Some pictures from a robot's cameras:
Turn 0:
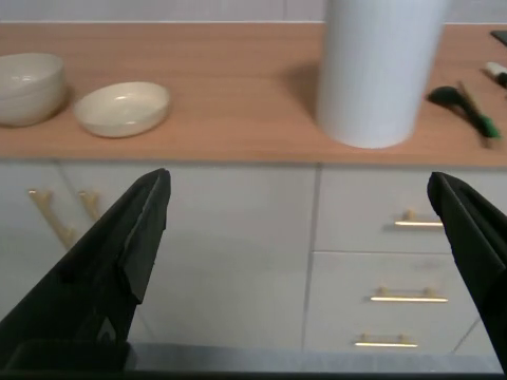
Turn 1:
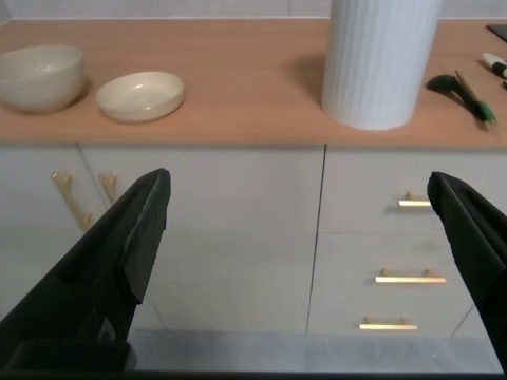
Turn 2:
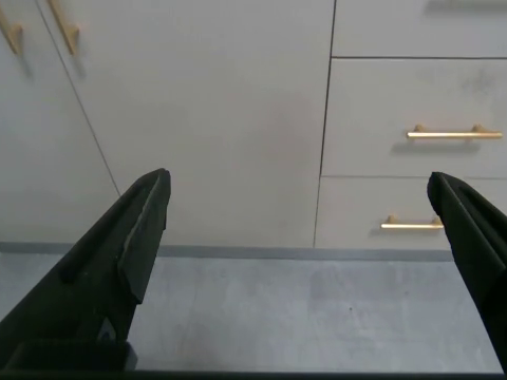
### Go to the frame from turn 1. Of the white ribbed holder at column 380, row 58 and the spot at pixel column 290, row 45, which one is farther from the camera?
the spot at pixel column 290, row 45

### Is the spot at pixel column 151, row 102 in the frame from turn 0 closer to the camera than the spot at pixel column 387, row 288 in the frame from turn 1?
yes

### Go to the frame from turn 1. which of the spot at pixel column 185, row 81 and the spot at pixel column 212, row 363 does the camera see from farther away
the spot at pixel column 212, row 363

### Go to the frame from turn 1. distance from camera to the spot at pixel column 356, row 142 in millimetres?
471 millimeters

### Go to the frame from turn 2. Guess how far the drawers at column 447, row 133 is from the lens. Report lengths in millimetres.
509 millimeters

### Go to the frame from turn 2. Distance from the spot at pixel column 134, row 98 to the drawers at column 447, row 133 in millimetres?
481 millimeters

